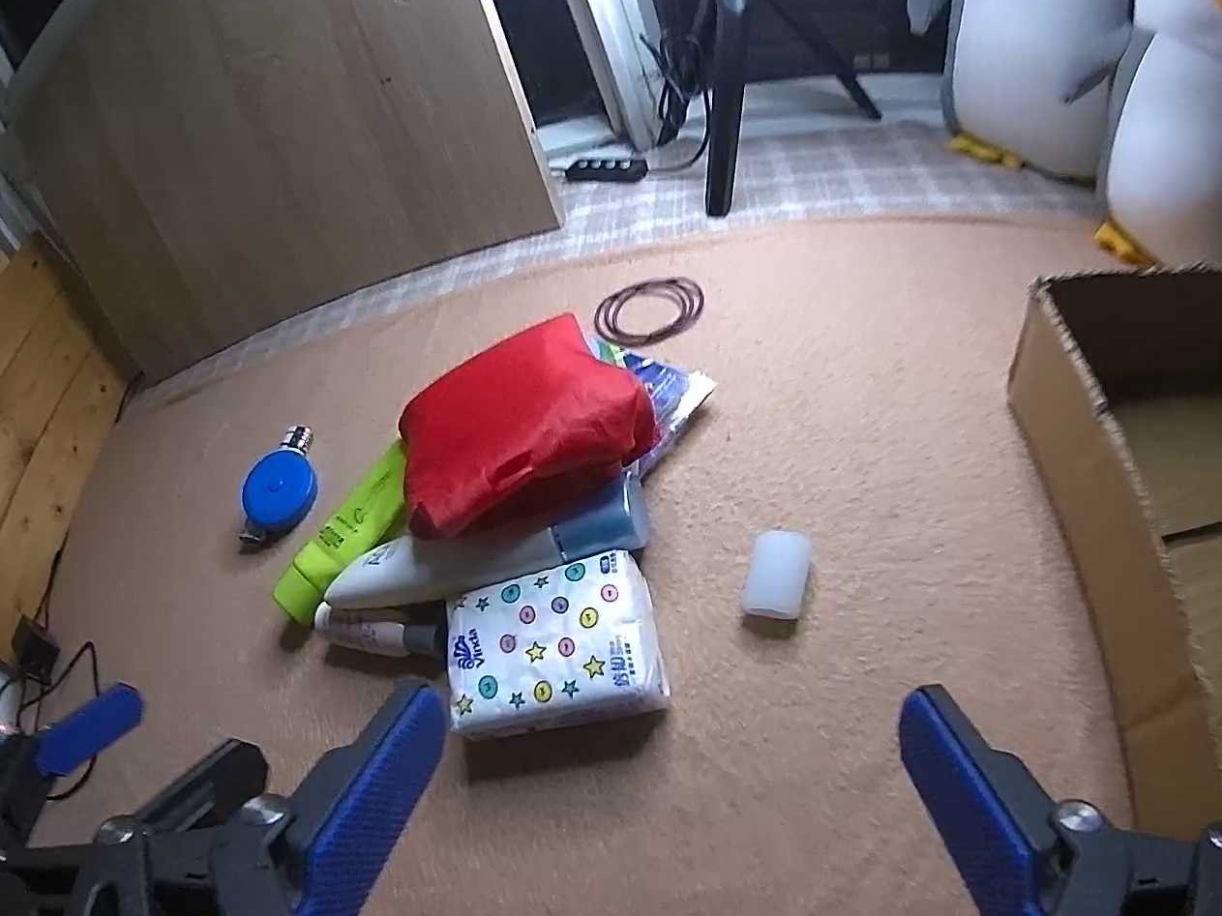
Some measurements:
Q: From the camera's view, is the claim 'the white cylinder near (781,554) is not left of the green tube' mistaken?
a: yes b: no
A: b: no
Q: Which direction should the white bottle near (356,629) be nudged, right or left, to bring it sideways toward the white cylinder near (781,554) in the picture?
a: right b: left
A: a: right
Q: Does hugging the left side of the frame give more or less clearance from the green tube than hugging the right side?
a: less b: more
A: a: less
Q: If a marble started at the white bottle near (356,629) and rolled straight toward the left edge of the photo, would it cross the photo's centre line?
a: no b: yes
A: a: no
